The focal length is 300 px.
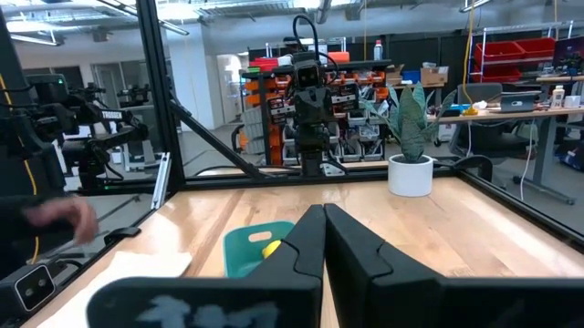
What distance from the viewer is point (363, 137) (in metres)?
2.299

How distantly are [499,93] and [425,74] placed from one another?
3.755ft

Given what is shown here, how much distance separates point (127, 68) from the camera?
4607 millimetres

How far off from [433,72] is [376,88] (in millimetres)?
1785

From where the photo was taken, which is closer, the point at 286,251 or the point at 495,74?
the point at 286,251

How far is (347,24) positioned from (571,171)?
3.360 meters

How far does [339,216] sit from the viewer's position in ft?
0.297

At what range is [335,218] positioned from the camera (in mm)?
89

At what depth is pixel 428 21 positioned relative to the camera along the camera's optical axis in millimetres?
4349

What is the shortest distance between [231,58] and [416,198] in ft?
16.276

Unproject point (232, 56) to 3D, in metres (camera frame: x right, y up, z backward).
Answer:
(-1.036, 1.855, -4.977)

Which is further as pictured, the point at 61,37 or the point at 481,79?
the point at 61,37

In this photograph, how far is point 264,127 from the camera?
260.3 cm

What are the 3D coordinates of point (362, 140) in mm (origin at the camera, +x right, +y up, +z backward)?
(541, 196, -2318)

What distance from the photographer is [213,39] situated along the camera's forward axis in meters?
4.871

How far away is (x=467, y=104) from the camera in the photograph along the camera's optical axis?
7.882ft

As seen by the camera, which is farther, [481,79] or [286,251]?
[481,79]

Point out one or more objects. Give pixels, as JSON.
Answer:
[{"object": "lemon", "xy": [271, 246]}]
